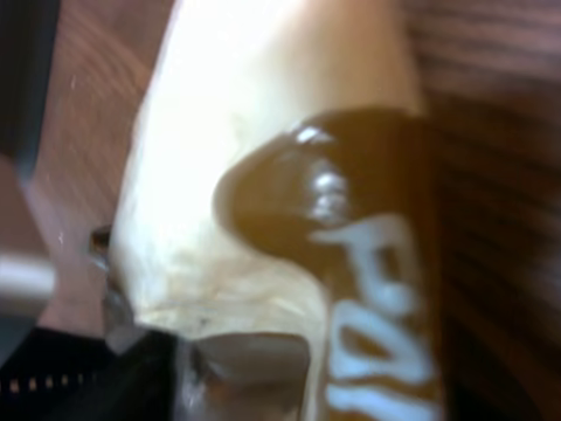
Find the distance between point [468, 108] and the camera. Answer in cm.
Approximately 8.7 cm

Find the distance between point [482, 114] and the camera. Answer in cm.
Approximately 8.5 cm

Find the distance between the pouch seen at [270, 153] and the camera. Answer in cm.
Approximately 9.8 cm

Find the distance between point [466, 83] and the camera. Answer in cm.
Approximately 8.7 cm

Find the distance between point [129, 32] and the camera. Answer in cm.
Approximately 19.2 cm

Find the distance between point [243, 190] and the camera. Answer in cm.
Approximately 9.8 cm

